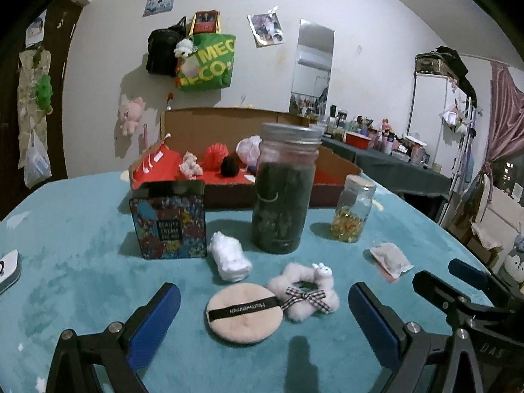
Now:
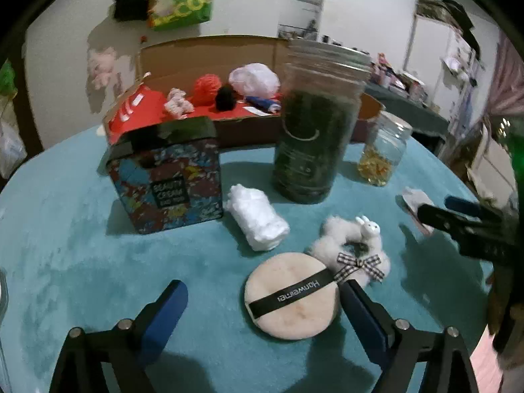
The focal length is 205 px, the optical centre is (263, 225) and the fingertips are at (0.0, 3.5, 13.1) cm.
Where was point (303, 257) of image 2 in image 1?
[257, 287]
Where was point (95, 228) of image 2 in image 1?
[110, 248]
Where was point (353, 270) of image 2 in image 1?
[298, 300]
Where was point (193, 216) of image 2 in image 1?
[184, 251]
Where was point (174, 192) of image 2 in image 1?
[172, 230]
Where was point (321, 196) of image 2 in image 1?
[288, 248]
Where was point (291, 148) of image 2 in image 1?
[262, 208]
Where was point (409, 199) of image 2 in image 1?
[375, 251]
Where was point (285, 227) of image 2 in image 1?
[248, 265]
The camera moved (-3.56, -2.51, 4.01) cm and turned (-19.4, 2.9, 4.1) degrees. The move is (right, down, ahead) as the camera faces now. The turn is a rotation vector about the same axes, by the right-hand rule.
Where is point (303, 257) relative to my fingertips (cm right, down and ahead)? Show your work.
In image 1: (257, 287)
Lens distortion: small
With the camera's turn undone = (257, 287) rotated by (19.4, -2.9, -4.1) degrees = (249, 217)
Parallax in x = 249 - 303 = -54 px
Pixels from centre = 249 - 263 = -14 px
Depth = (focal length * move right - pixels from centre * move ahead) / parallax = (205 * (-3.56) - (-14) * 4.01) / (-54) = (-729.8 - (-56.14)) / (-54) = -673.66 / (-54) = 12.5 cm
Right of the camera = (x - centre x) * depth / focal length = (303 - 263) * 12.5 / 205 = 2.4 cm
Down from the camera = (y - centre y) * depth / focal length = (257 - 225) * 12.5 / 205 = 2.0 cm
From the fingertips = (right, down, depth) - fingertips = (2.4, 2.0, 12.5) - (0.0, 3.5, 13.1) = (2.4, -1.5, -0.6) cm
Between the fingers? maybe
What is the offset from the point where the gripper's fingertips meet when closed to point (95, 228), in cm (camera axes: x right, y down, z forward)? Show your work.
In image 1: (110, 248)
Lens distortion: too large to triangulate
Estimated depth ≈ 13.1 cm
Right of the camera ≈ -14.3 cm
Down from the camera ≈ 0.2 cm
From the fingertips = (right, down, depth) - fingertips = (-14.3, 0.2, 13.1) - (0.0, 3.5, 13.1) = (-14.3, -3.3, 0.0) cm
Between the fingers? no
